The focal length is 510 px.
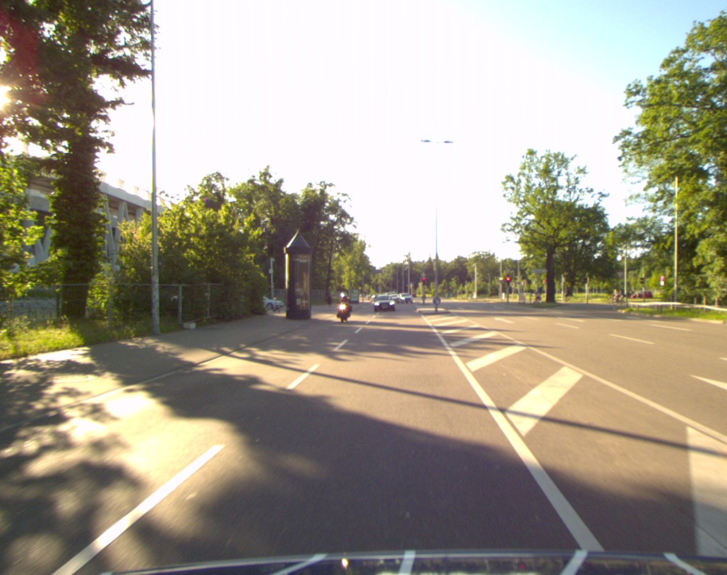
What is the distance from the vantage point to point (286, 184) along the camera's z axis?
238 feet

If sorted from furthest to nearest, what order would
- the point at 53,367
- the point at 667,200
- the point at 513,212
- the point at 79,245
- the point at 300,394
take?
the point at 513,212 → the point at 667,200 → the point at 79,245 → the point at 53,367 → the point at 300,394

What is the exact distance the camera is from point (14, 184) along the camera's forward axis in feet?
65.2

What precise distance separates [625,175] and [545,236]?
1137cm

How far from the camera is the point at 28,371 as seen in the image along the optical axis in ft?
40.7

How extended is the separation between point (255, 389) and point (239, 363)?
156 inches

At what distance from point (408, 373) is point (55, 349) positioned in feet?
36.7

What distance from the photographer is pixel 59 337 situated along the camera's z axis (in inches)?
726

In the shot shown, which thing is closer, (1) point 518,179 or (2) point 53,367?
(2) point 53,367

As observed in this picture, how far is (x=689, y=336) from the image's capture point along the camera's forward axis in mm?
15052

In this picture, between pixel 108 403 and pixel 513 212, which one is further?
pixel 513 212

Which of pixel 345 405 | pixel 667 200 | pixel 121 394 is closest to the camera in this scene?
pixel 345 405

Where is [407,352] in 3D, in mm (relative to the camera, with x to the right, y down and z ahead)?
(1298, 1803, 13965)

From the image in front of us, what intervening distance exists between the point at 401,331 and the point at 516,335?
5082 millimetres

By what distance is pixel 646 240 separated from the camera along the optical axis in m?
41.4

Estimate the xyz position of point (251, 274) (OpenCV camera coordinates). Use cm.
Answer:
(-670, -75, 3228)

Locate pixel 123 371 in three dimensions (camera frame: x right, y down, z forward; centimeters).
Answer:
(-539, 194, 1215)

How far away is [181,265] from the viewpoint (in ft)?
90.6

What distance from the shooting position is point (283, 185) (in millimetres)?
72287

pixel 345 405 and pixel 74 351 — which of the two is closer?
pixel 345 405

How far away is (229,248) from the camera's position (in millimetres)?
29076

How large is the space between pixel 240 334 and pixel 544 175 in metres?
41.8

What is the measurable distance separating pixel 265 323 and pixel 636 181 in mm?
34920
